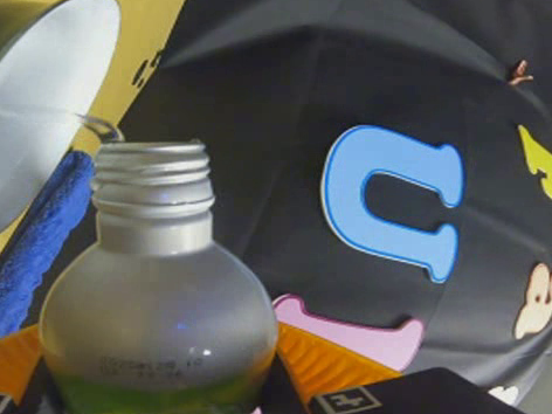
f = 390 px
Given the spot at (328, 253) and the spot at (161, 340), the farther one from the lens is the spot at (328, 253).
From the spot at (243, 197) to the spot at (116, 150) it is 57.2 centimeters.
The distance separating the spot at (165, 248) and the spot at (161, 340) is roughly 2.6 centimeters.
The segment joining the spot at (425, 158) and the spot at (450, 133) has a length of 9.7 centimeters.
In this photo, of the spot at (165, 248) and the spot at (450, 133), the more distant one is the spot at (450, 133).
